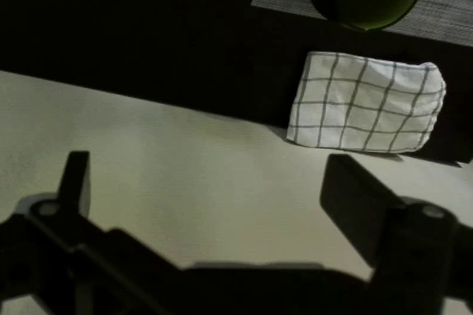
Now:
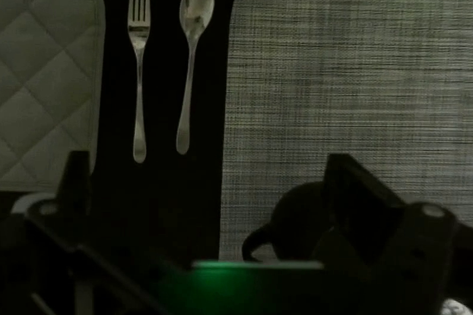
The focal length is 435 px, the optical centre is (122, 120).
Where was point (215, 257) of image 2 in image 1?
out of view
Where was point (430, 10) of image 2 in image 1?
out of view
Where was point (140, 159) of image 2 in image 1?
out of view
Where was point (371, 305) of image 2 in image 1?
on the gripper
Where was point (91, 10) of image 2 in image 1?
out of view
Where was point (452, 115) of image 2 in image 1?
out of view
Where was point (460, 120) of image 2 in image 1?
out of view
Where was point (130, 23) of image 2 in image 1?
out of view
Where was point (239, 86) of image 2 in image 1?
out of view
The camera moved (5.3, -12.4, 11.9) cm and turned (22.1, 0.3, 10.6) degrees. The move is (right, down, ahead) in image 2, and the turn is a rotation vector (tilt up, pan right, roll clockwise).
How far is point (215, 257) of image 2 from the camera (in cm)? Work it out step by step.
Match in image 1: out of view, so can't triangulate
Estimated depth: about 47.9 cm
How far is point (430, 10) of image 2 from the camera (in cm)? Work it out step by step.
Match in image 1: out of view, so can't triangulate
Estimated depth: about 44.2 cm
